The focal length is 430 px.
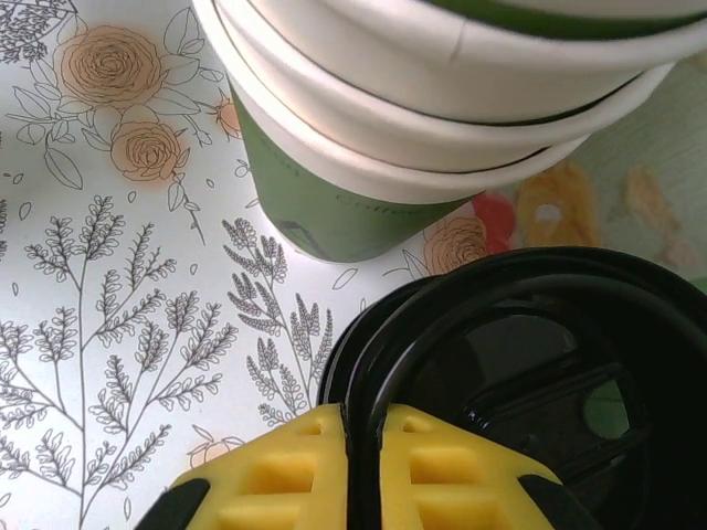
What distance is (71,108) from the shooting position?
17.1 centimetres

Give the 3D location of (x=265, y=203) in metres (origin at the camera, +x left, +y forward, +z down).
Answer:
(0.032, 0.150, -0.021)

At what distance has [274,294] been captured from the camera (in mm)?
170

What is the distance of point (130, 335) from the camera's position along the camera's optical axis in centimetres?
15.5

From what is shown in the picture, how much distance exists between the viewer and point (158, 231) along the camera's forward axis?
0.166 m

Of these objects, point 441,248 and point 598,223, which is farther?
point 441,248

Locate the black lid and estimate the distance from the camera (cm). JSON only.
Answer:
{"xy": [530, 364], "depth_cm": 11.1}

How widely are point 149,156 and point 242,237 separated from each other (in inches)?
1.98

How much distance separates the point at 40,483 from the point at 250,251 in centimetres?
10.3

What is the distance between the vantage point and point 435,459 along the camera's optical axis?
0.233ft

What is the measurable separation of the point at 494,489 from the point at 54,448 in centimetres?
14.9

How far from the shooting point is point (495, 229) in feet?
0.605

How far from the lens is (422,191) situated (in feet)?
0.252

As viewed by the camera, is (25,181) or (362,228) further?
(25,181)

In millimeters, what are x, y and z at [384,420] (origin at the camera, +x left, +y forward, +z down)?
(-5, 83, 30)

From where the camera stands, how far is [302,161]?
0.264 feet

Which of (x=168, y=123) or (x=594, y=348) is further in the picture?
(x=168, y=123)
